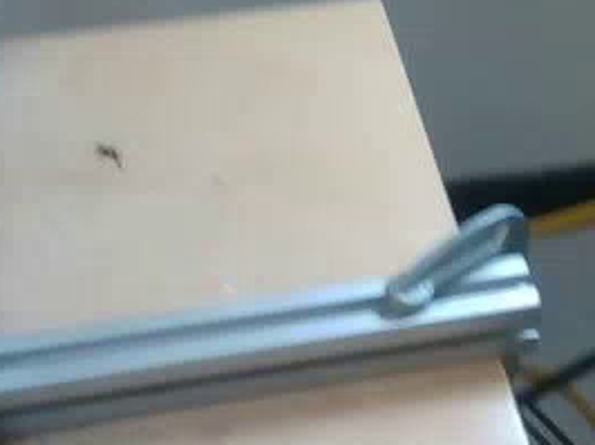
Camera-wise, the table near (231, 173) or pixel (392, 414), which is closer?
pixel (392, 414)

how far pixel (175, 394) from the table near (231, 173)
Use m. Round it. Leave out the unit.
0.15

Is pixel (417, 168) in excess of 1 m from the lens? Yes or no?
No.

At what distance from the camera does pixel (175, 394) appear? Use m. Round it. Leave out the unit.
0.57

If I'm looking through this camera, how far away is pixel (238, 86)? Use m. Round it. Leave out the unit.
0.73

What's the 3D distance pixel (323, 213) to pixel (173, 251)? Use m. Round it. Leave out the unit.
0.07

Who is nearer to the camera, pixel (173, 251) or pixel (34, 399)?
pixel (34, 399)

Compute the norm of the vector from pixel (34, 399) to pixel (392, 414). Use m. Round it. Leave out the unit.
0.15

